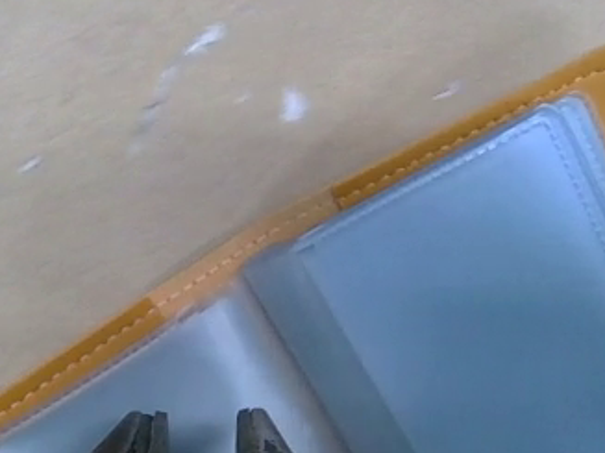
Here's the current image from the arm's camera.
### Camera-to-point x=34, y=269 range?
Around 14.3 centimeters

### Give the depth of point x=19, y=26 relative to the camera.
Around 14.2 centimeters

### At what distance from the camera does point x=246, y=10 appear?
Around 15.9 centimeters

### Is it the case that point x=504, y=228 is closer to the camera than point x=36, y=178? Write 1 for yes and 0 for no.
0

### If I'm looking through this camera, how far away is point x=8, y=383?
Around 14.1 centimeters

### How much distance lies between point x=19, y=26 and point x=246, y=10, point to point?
Around 4.4 centimeters

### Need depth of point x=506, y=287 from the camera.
Around 16.4 centimeters

